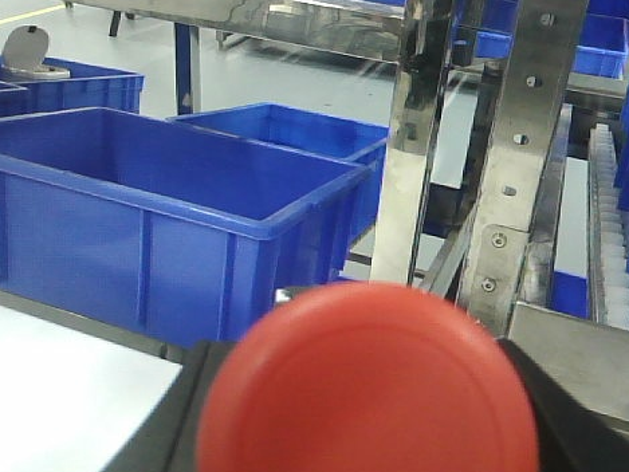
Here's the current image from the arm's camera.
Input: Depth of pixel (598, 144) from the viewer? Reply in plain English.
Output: It's roughly 1.118 meters from the lens.
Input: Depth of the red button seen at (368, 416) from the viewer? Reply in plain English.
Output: It's roughly 0.079 meters from the lens.
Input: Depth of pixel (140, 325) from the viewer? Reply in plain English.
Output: It's roughly 0.745 meters from the lens.
